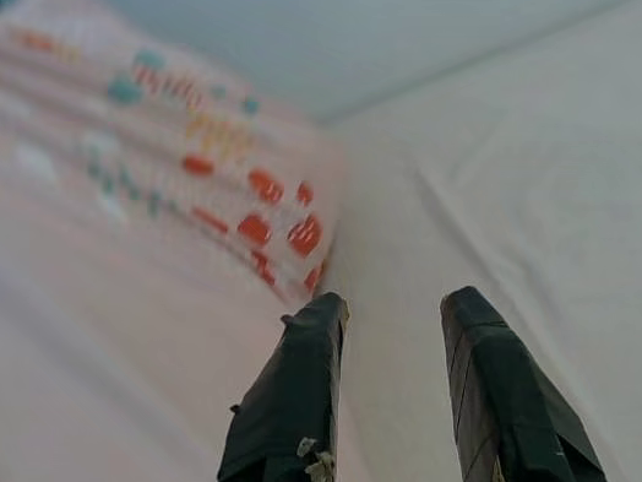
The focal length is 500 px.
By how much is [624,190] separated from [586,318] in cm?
15.0

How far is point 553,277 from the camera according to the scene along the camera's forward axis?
0.427 metres

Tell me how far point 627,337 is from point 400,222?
10.69 inches

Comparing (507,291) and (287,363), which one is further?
(507,291)

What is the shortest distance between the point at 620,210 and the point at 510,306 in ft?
0.455

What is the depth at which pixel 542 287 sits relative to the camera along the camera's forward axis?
42.5 cm

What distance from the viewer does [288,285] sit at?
42.0 centimetres

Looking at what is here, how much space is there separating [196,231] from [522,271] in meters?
0.289

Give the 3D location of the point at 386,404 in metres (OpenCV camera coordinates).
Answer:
(0.056, 0.139, 0.417)

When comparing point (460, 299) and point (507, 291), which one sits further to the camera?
point (507, 291)

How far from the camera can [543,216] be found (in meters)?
0.481

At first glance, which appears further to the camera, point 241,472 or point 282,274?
point 282,274

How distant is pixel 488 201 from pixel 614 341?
0.691ft

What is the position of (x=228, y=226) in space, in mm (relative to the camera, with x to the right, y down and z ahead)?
(-76, -12, 412)

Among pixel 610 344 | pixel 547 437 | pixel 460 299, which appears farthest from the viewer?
pixel 610 344

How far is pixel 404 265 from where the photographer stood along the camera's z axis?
52.3 centimetres

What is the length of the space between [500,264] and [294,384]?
43.2cm

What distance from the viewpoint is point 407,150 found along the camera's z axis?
2.202 ft

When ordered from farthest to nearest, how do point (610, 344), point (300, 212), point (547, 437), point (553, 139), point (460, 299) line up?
1. point (553, 139)
2. point (300, 212)
3. point (610, 344)
4. point (460, 299)
5. point (547, 437)

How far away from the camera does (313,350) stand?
0.250ft

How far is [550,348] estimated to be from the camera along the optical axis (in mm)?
381

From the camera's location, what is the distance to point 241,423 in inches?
2.75

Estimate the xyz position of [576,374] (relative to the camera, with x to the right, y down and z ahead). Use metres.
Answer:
(0.190, 0.100, 0.358)
